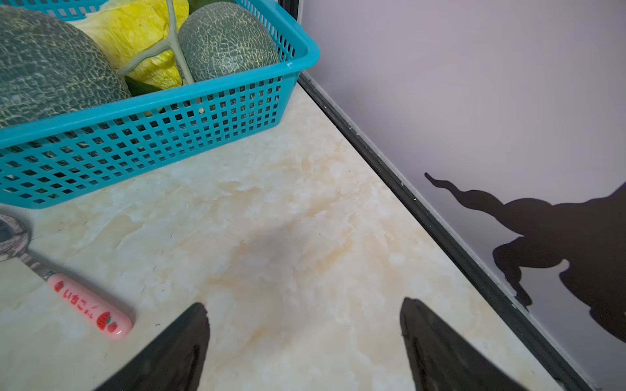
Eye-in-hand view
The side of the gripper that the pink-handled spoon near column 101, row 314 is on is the left.
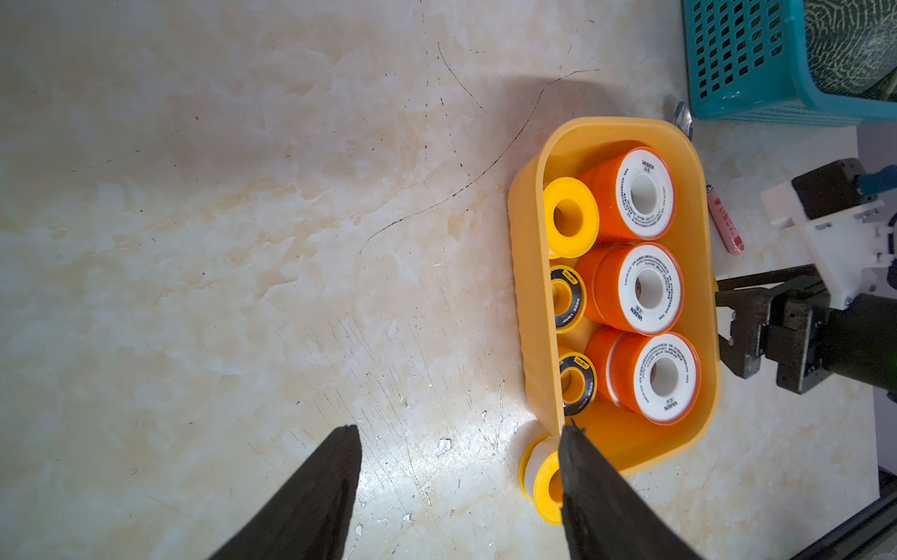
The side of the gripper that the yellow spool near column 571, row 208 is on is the right.
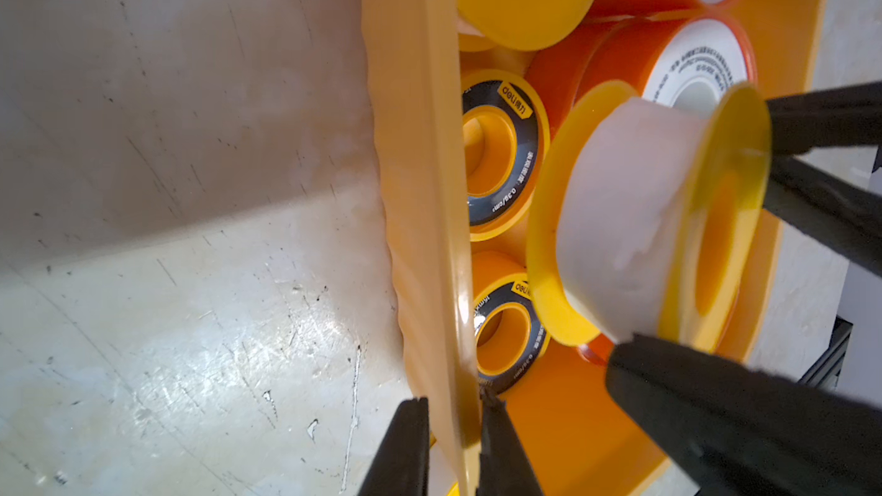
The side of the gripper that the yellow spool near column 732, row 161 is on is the right.
